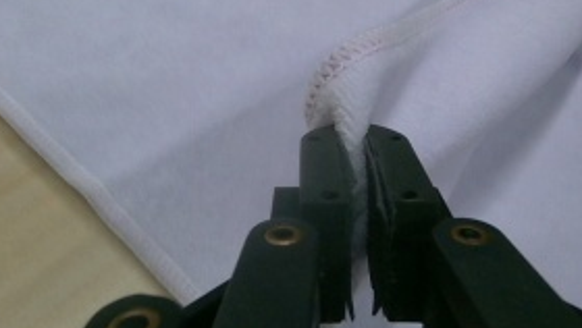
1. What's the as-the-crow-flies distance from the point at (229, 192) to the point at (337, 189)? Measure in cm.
~11.3 centimeters
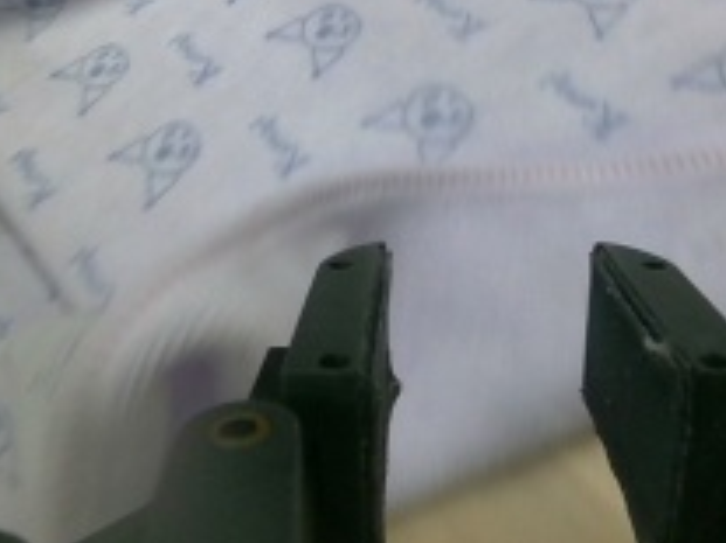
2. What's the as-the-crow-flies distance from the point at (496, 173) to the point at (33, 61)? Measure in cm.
~17.4 centimeters
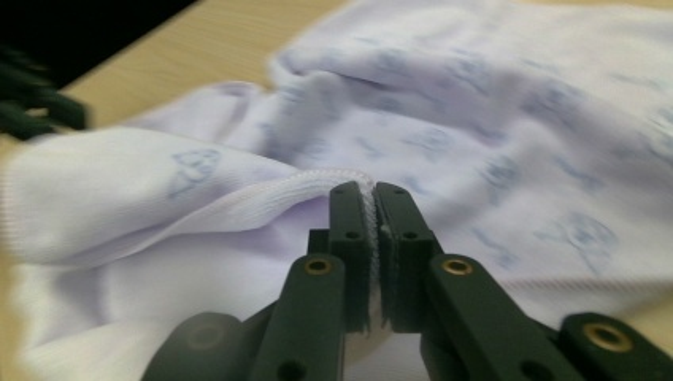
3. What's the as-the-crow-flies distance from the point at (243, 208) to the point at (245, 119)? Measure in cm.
~14.0 centimeters
